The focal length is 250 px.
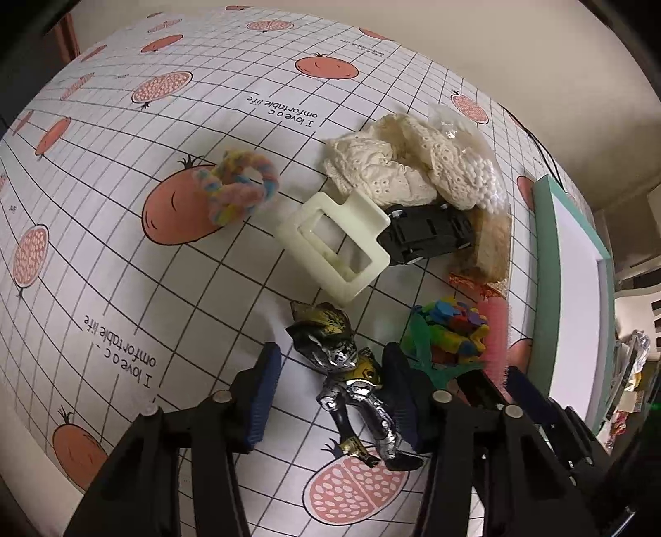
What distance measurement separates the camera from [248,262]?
0.140m

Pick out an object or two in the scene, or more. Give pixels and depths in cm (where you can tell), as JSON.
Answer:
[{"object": "fruit-print tablecloth", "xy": [123, 256], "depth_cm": 12.3}, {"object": "pastel scrunchie", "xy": [239, 186], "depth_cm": 11.5}, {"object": "cream lace cloth", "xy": [380, 174]}]

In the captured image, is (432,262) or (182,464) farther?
(432,262)

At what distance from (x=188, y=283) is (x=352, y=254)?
3.90 inches

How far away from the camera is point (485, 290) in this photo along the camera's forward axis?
0.154 metres

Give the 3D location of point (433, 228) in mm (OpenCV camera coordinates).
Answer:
(63, -34, 142)

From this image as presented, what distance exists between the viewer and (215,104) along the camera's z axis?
0.535ft

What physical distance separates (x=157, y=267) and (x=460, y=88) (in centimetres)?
43.8

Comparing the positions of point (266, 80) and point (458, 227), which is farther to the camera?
point (266, 80)

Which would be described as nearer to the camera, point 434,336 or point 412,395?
point 412,395

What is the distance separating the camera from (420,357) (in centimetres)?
12.4

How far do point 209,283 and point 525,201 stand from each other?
0.323 meters

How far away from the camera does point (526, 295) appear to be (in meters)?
0.183

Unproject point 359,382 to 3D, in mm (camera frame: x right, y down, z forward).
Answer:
(14, 44, 109)

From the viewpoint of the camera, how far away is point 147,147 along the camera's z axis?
142mm

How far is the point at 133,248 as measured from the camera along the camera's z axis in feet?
0.412

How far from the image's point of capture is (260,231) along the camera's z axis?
146 millimetres

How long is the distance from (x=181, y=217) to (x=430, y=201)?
0.526 feet
